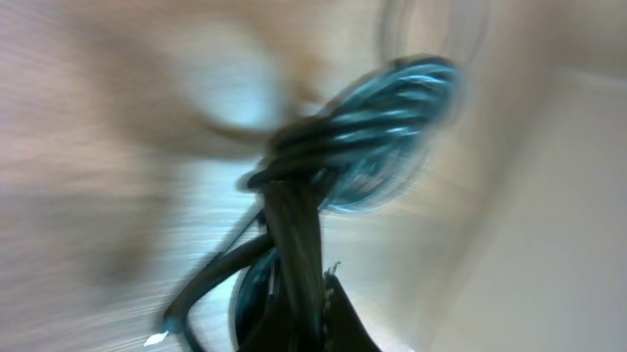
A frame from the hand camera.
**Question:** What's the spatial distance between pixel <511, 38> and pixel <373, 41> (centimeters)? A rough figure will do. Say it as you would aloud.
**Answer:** twenty-seven centimetres

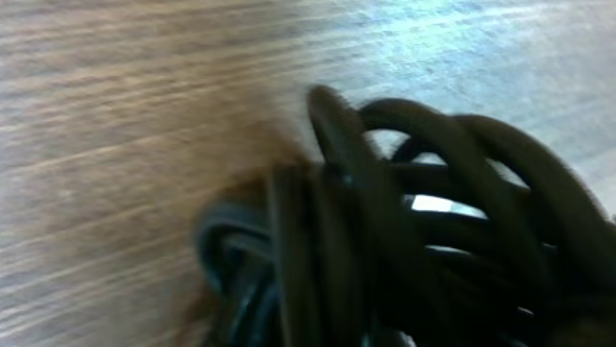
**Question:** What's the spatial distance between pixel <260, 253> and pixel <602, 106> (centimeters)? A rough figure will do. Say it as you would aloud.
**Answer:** sixteen centimetres

